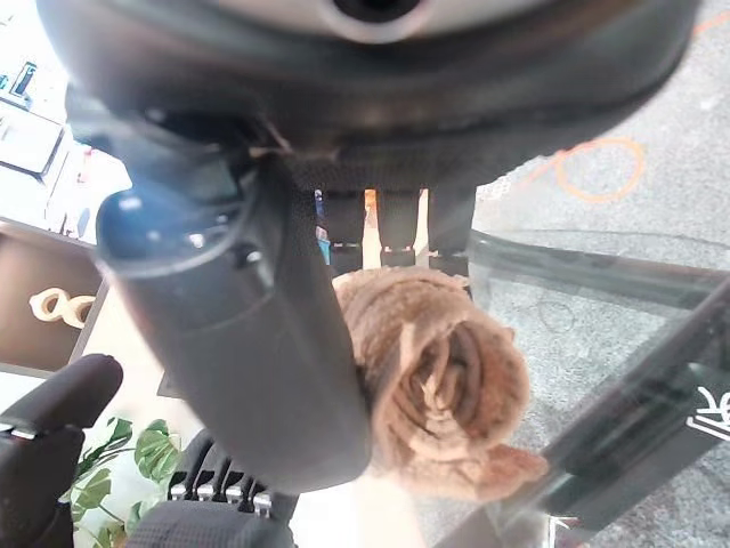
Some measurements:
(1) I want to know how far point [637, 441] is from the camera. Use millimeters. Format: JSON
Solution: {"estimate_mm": 184}
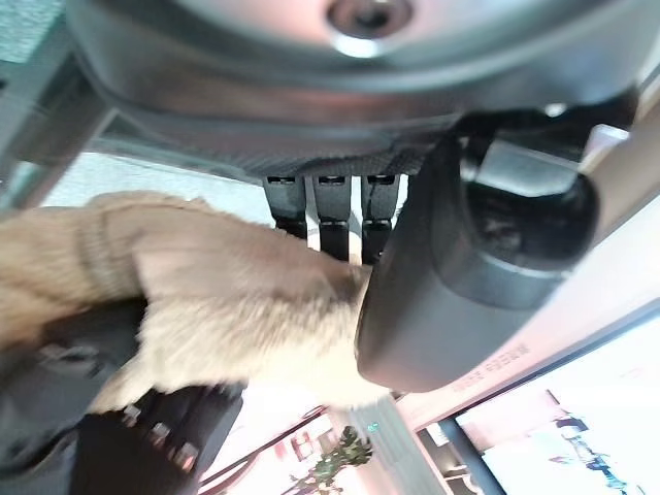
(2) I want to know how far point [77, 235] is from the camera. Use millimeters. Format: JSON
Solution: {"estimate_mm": 100}
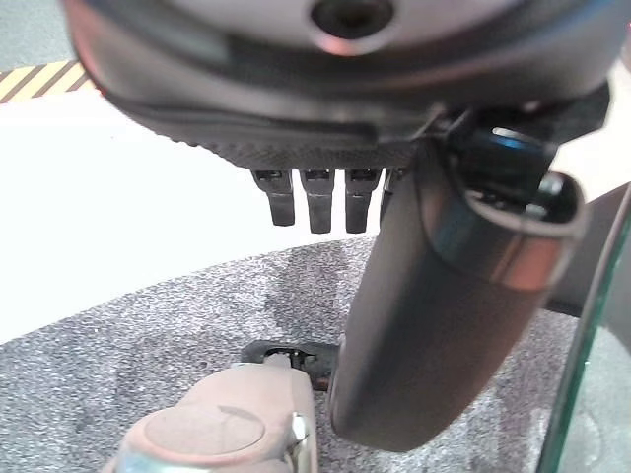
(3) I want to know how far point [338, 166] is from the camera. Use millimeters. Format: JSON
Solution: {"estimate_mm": 79}
